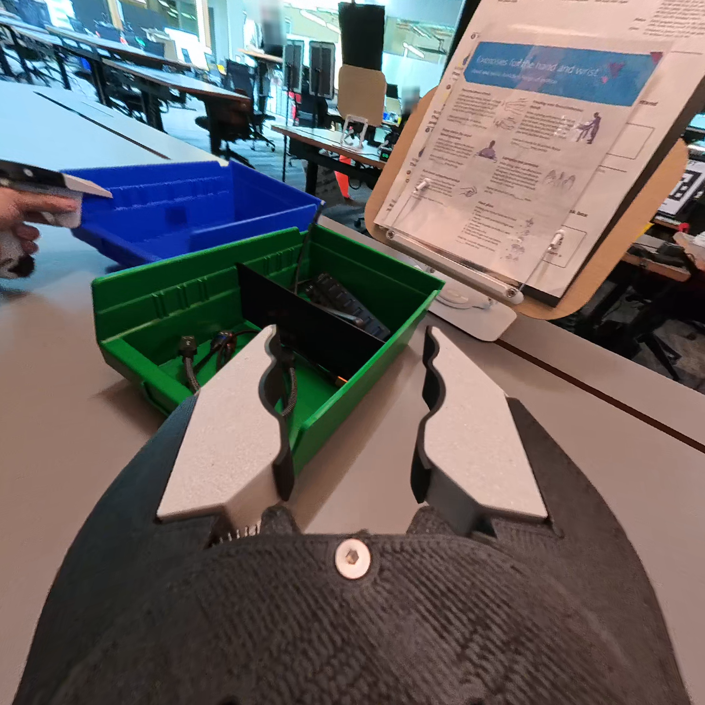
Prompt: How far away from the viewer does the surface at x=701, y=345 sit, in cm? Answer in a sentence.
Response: Along the camera's viewing axis, the surface at x=701, y=345 is 247.5 cm out.

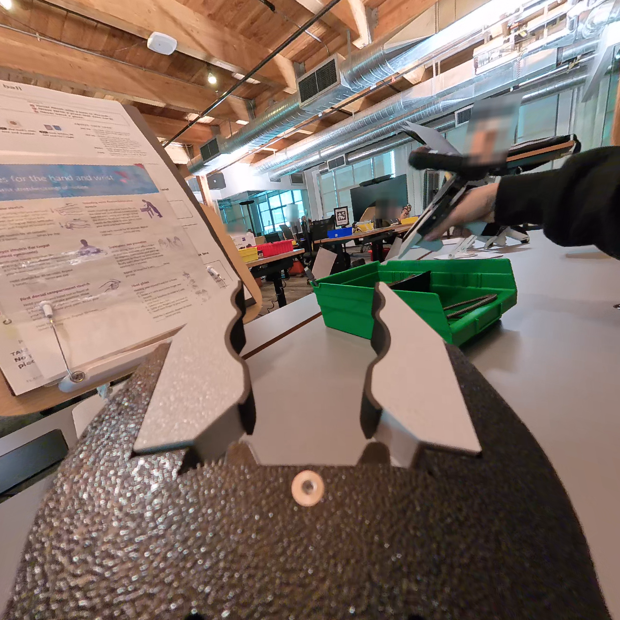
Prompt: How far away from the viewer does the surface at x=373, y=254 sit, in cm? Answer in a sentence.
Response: Along the camera's viewing axis, the surface at x=373, y=254 is 438.7 cm out.

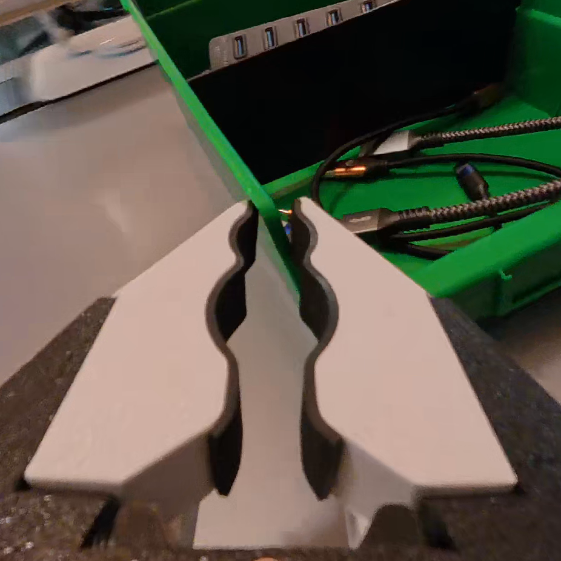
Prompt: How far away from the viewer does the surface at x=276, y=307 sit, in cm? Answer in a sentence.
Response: Along the camera's viewing axis, the surface at x=276, y=307 is 23.6 cm out.

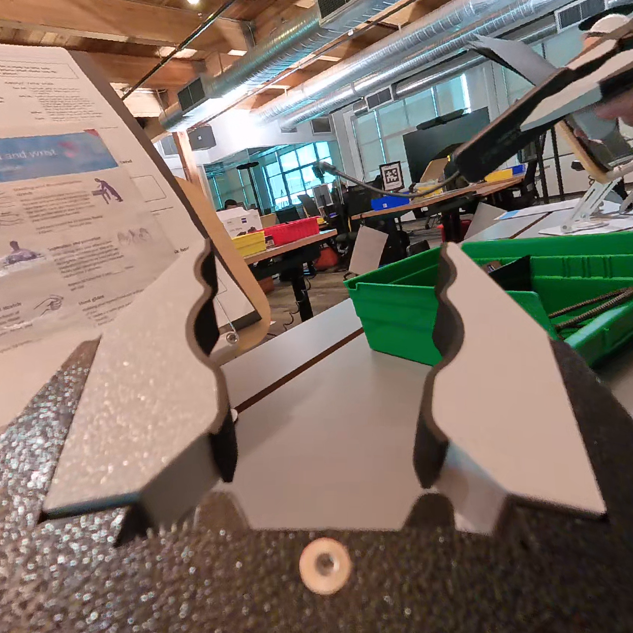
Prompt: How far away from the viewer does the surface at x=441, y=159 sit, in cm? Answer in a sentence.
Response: Along the camera's viewing axis, the surface at x=441, y=159 is 353.1 cm out.

